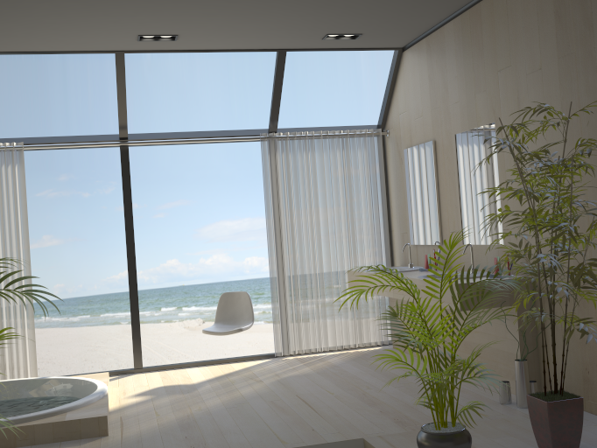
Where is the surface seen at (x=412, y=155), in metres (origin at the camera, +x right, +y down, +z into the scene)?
(1.01, -0.61, 6.84)

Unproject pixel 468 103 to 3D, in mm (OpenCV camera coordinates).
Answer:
(1274, -901, 5773)

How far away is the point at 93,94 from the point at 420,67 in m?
11.8

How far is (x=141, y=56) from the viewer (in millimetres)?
17197

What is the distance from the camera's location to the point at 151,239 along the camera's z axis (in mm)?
17163

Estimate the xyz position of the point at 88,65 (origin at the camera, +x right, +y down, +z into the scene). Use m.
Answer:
(-4.57, -3.46, 16.90)

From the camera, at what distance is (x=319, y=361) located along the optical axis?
22.7ft

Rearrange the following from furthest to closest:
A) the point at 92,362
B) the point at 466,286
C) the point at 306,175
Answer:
1. the point at 92,362
2. the point at 306,175
3. the point at 466,286

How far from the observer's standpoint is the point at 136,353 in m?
6.99

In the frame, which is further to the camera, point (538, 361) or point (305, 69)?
point (305, 69)

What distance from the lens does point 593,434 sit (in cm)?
410

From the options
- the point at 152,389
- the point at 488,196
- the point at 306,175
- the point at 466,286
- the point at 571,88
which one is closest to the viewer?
the point at 571,88

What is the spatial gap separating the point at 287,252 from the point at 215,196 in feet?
34.0

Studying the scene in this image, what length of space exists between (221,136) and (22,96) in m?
10.7

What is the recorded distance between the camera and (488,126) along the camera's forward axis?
5.51 metres

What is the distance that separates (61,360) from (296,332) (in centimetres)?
1070

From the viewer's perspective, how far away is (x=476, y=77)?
5621 mm

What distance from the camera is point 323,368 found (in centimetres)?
656

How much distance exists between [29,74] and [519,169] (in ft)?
48.2

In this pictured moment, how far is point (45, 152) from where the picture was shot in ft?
54.2

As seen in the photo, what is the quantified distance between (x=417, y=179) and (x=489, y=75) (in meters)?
1.54

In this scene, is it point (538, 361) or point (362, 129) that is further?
point (362, 129)

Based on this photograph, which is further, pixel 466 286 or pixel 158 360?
pixel 158 360
